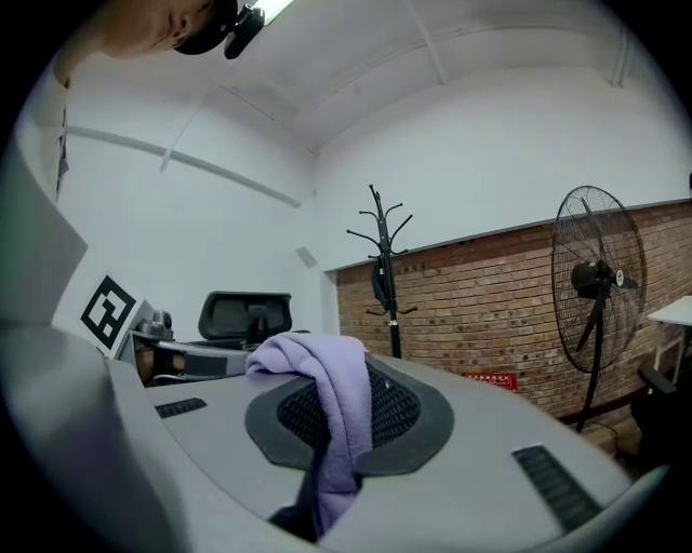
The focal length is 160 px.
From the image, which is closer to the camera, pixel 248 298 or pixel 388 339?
pixel 248 298

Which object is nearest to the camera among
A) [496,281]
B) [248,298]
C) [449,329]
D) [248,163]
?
[248,298]

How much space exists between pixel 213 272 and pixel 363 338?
1.268m

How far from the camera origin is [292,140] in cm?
154.2

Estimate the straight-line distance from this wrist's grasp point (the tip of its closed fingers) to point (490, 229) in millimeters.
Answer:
1107

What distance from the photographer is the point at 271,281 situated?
1235 mm

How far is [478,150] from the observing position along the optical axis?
0.804 meters

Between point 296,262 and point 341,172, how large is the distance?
104.5 cm

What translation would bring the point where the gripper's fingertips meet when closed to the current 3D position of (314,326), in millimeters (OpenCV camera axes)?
(-347, 426, 1330)

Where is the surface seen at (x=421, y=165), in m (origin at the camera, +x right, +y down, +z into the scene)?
(0.522, -0.833, 1.059)

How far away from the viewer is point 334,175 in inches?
62.57

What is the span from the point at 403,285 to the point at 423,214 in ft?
1.777

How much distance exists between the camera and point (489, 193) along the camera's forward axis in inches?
30.71

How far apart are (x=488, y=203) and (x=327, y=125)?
189.4 cm

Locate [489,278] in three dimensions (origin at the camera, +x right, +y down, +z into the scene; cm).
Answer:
(87.8, 2.3, 87.1)

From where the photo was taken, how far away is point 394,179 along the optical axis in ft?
3.890

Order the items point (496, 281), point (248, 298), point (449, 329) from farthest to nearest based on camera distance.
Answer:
point (449, 329) > point (496, 281) > point (248, 298)

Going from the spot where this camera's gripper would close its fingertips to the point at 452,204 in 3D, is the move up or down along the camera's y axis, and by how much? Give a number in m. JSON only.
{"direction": "up", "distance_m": 0.510}

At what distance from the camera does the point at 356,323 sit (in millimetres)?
1438

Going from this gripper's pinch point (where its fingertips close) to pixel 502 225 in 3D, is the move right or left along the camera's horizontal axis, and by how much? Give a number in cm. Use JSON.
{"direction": "right", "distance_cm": 88.3}

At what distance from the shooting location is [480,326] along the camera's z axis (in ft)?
2.854

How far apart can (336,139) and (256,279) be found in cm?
184.6

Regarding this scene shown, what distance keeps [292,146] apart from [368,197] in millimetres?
1187

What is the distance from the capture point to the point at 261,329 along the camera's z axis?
44.3 centimetres

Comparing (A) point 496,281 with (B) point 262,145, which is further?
(B) point 262,145

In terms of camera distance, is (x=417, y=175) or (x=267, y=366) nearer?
(x=267, y=366)

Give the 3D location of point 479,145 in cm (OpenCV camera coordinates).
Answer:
(90.2, -92.3, 79.7)
